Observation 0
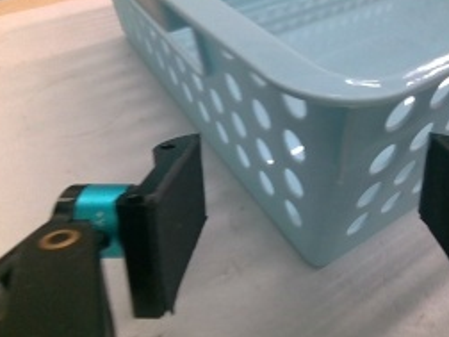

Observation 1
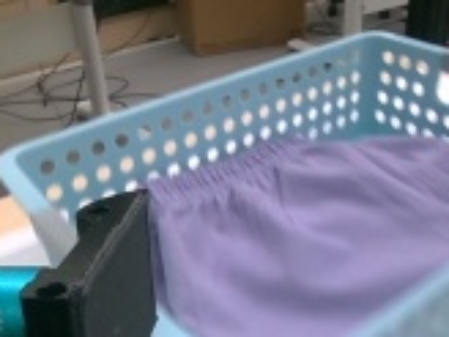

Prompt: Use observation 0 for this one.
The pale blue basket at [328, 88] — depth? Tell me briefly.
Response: Looks like 61 mm.

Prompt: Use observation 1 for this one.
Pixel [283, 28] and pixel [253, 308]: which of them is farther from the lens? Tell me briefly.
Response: Pixel [283, 28] is the more distant one.

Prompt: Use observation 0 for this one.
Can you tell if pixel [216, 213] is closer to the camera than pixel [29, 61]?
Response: Yes.

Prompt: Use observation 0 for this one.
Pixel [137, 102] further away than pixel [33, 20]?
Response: No.

